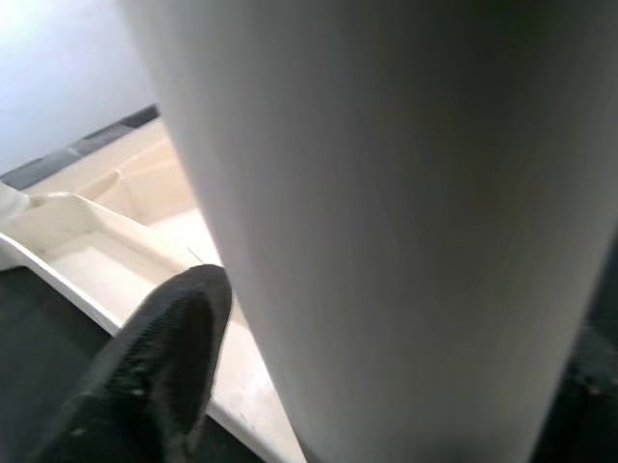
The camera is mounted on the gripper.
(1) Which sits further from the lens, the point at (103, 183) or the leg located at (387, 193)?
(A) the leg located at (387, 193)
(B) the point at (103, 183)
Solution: B
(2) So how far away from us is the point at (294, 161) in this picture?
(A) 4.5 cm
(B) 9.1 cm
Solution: A
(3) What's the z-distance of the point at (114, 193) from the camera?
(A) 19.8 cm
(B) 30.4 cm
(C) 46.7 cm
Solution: B
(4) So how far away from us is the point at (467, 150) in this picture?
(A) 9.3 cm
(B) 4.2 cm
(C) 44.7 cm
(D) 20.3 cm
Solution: B
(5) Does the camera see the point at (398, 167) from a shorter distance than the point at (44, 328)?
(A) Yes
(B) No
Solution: A
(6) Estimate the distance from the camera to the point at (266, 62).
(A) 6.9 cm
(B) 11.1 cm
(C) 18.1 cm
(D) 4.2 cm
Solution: D
